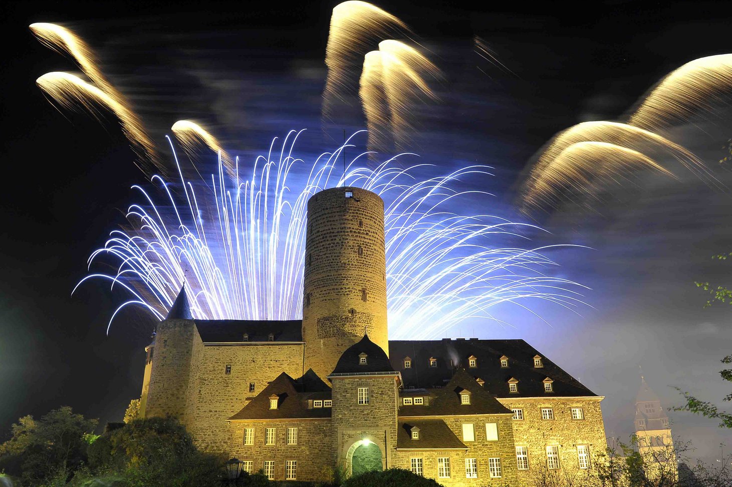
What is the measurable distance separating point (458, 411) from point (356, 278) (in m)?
12.1

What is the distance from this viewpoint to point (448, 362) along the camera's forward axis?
132ft

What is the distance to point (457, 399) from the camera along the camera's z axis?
1275 inches

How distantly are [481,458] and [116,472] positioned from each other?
1893 centimetres

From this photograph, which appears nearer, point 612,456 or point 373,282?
point 612,456

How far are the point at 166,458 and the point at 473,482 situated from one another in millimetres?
16194

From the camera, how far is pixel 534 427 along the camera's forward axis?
35.4 metres

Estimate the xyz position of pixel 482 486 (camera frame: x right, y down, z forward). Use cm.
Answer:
(628, 1316, 2913)

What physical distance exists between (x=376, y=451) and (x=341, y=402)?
3.31m

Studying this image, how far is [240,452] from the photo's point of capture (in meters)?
31.0

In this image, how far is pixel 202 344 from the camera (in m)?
39.8

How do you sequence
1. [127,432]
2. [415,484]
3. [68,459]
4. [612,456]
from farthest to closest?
[68,459], [127,432], [612,456], [415,484]

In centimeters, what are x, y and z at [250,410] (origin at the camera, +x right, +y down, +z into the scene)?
(-689, 1003, 3188)

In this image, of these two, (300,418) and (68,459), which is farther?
(68,459)

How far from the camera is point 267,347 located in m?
39.6

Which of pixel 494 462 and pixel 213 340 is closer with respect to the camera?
pixel 494 462

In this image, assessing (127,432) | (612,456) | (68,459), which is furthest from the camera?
(68,459)

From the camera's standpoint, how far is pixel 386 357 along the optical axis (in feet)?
102

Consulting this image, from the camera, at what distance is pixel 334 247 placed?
1568 inches

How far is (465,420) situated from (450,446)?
2410 millimetres

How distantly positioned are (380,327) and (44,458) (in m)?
25.5

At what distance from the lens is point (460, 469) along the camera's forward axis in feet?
96.4

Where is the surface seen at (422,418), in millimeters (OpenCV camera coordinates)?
(3292, 10311, 31559)
